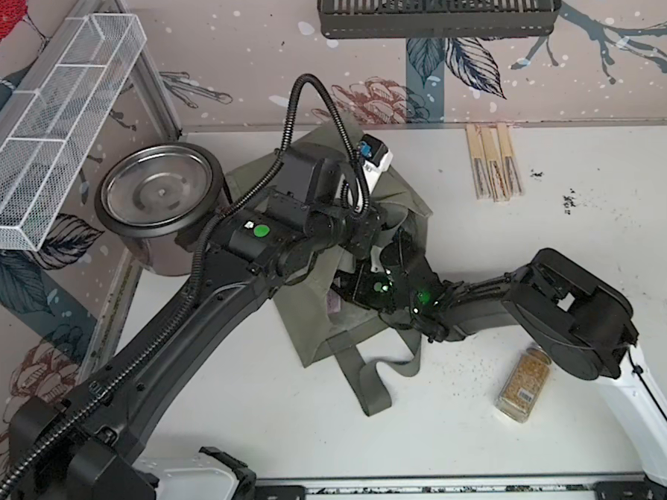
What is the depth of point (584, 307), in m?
0.612
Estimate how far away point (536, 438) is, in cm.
82.0
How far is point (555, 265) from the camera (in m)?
0.626
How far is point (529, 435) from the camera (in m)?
0.821
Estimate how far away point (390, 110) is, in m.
1.251
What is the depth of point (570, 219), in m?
1.079
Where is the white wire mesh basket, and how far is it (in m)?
(69, 100), 0.845 m
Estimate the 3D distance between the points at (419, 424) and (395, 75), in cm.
69.4
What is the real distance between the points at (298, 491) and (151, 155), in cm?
59.8
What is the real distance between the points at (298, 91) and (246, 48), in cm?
60.1
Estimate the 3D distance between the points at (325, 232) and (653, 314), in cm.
64.6
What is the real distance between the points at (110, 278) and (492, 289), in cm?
76.6
